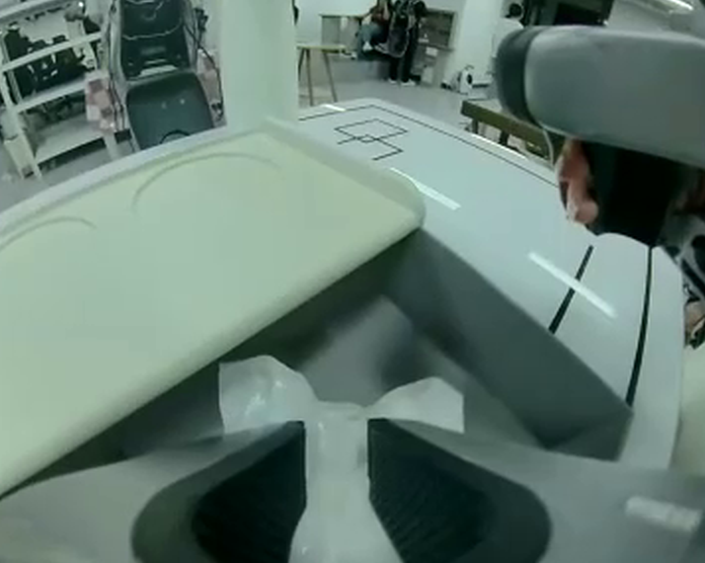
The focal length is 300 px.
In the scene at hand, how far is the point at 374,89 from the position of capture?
339.9 centimetres

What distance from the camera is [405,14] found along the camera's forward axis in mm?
3401

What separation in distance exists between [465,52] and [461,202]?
4977mm

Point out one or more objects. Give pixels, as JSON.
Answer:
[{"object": "wrapping", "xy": [336, 498]}]

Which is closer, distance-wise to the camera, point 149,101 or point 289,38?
point 289,38

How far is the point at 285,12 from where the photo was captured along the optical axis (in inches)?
7.74

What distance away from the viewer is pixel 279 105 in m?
0.250

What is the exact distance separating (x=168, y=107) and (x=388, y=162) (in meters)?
1.210

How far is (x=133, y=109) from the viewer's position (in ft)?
3.068

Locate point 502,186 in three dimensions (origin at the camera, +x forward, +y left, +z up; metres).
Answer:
(0.334, -0.182, 0.113)

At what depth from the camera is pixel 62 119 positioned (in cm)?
206.4

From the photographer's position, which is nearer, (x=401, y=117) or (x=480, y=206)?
(x=480, y=206)

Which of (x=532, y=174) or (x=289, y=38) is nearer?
(x=289, y=38)

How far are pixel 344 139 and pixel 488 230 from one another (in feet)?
0.731

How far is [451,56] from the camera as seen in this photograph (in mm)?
3641

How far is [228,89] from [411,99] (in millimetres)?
3756

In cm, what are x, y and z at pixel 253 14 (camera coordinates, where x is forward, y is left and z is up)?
(18.3, 7.6, 21.8)

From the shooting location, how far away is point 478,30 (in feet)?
11.444
